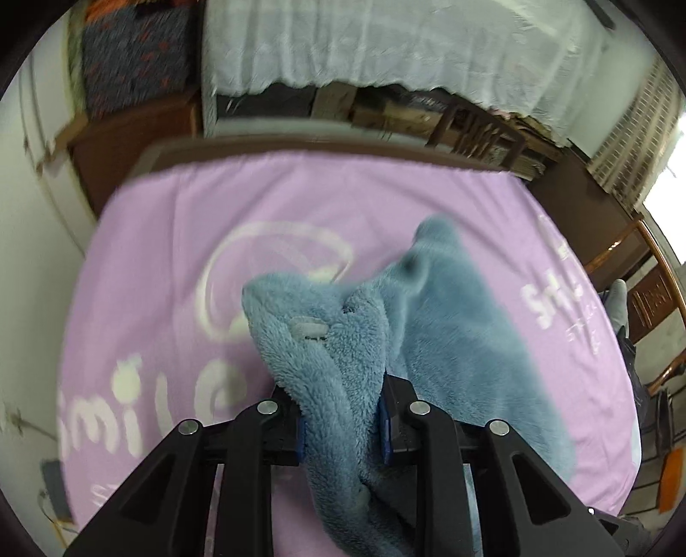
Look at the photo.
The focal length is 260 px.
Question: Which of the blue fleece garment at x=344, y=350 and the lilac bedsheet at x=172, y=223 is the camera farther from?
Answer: the lilac bedsheet

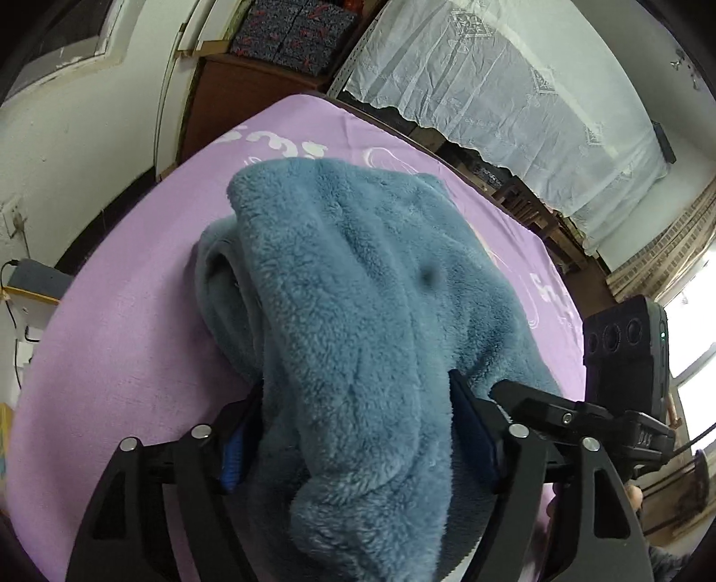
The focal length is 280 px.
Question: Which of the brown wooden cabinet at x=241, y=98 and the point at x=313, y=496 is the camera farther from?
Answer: the brown wooden cabinet at x=241, y=98

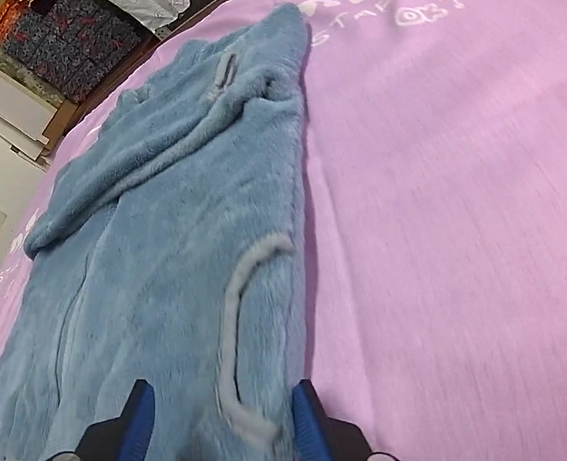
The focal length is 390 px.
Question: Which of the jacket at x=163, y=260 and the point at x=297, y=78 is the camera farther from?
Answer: the point at x=297, y=78

